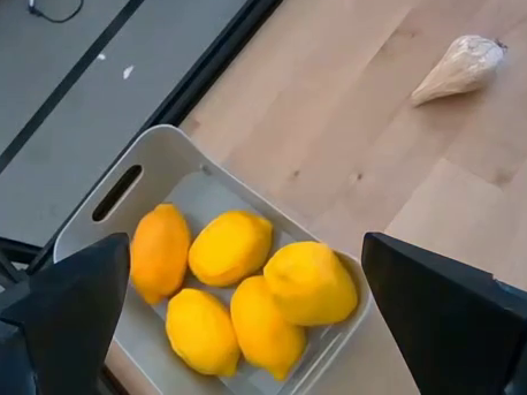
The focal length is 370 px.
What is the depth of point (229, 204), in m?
0.328
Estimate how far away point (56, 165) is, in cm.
148.5
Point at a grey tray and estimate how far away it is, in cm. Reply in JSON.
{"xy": [182, 180], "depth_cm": 34.3}
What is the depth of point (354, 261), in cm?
22.0
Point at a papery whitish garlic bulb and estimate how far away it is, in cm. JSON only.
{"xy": [464, 71], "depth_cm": 27.6}
